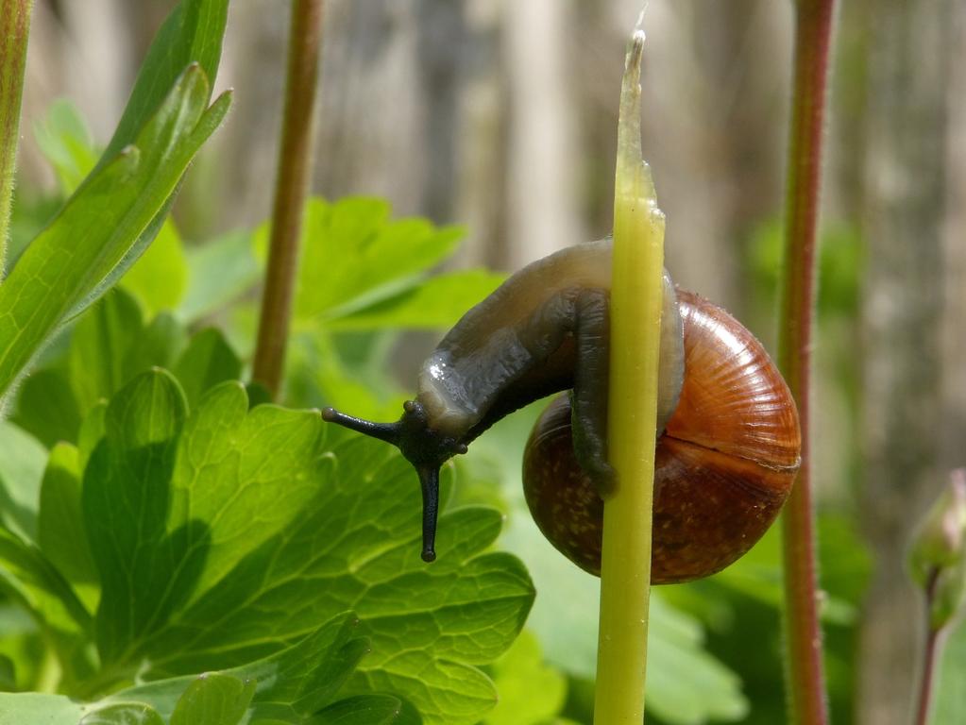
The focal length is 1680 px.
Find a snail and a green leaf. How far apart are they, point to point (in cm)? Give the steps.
Snail: at (570, 435), depth ≈ 11.6 cm
Green leaf: at (136, 513), depth ≈ 11.7 cm
Offset across the image ≈ 3.1 cm
Depth offset = 11.7 − 11.6 = 0.1 cm
Total distance = √(offset across the image² + depth offset²) = √(3.1² + 0.1²) = 3.1 cm
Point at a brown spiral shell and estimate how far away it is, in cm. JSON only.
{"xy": [691, 459], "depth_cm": 11.6}
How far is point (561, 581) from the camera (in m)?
0.17
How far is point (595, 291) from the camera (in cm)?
11.5
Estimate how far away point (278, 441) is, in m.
0.12
